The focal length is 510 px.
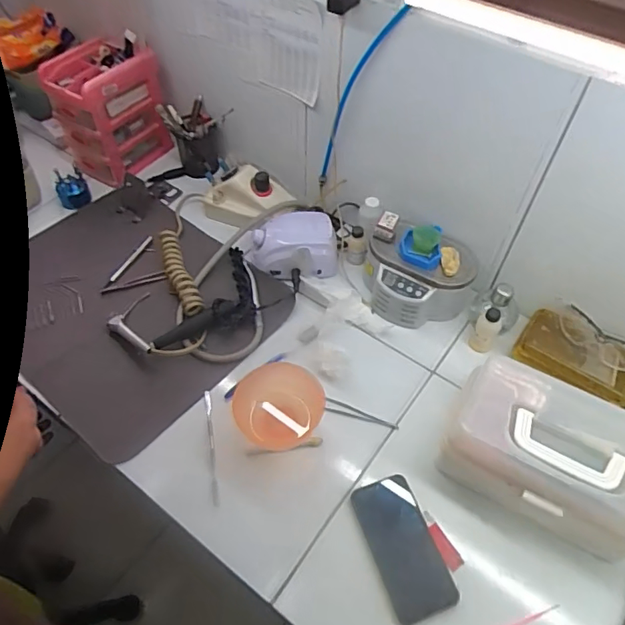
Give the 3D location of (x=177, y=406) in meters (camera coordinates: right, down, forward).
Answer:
(-0.201, 0.140, 0.767)

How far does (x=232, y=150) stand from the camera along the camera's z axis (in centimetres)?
100.8

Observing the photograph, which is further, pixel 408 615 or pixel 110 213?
pixel 110 213

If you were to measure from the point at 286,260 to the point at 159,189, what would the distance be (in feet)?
1.15

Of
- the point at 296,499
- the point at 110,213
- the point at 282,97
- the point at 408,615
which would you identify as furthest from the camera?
the point at 110,213

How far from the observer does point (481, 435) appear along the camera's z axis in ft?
2.04

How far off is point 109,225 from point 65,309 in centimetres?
21.2

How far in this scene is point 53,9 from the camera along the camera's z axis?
1064mm

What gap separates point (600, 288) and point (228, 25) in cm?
72.3

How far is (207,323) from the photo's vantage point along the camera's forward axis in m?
0.82

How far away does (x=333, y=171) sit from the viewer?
91.3 centimetres

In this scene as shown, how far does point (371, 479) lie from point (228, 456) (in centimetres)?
20.0

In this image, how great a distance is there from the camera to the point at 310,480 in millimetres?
706

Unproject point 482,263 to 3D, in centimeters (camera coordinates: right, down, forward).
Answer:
(28.7, -8.3, 86.8)

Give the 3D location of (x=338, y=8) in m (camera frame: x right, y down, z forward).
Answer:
(0.033, -0.383, 0.647)

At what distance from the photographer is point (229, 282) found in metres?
0.90

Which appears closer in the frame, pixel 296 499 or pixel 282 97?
pixel 296 499

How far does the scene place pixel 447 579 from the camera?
627 mm

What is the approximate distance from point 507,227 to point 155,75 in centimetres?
71.3

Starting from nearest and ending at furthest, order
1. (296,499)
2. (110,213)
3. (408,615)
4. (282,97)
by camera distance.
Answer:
(408,615), (296,499), (282,97), (110,213)

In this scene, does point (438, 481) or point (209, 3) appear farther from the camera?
point (209, 3)

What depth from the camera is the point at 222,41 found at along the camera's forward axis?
0.87 m

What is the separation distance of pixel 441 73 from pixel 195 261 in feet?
1.70
